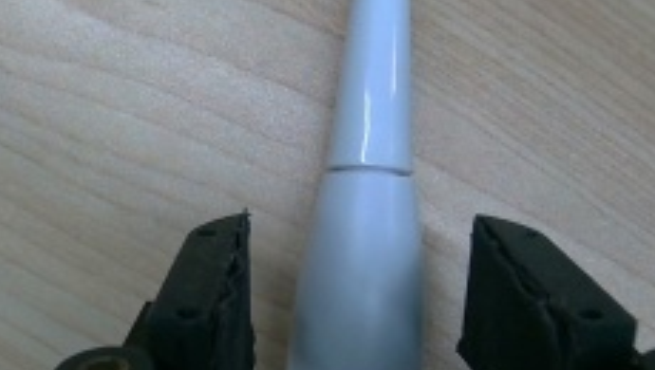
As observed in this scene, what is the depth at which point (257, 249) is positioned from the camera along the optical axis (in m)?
0.122

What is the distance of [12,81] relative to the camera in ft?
0.400

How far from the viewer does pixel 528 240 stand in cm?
8.9

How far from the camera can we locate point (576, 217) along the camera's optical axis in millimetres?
127

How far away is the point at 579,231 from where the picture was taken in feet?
0.416

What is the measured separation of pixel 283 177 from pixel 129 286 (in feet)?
0.122

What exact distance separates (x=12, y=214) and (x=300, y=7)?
0.071 m

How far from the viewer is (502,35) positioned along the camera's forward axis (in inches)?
5.10

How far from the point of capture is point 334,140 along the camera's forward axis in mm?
95

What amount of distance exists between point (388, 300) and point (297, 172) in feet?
0.142

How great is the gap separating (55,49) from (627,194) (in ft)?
0.391

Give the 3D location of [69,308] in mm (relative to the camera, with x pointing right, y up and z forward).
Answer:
(-51, -24, 118)

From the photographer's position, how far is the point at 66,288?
0.119 meters

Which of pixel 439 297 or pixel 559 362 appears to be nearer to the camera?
pixel 559 362

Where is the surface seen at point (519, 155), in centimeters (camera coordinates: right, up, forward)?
(3.9, 0.6, 12.8)

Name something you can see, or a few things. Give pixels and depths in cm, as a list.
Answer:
- white toothbrush-like stick (374,98): 9.3 cm

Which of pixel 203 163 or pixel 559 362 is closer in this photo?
pixel 559 362

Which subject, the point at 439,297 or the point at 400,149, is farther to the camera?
the point at 439,297
